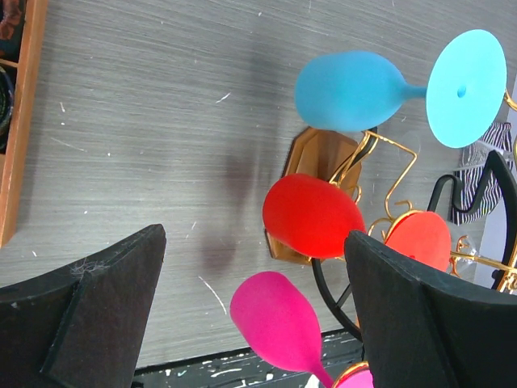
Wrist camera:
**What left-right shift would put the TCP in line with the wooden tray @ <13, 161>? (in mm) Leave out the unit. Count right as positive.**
-229

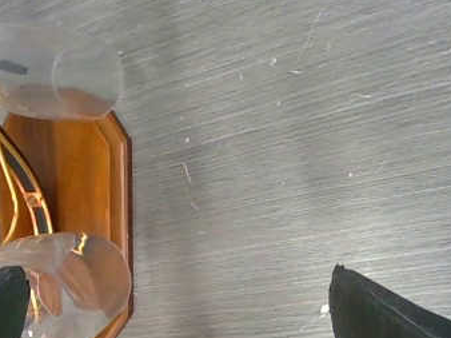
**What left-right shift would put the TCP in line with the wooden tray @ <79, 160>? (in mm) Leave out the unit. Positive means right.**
-84

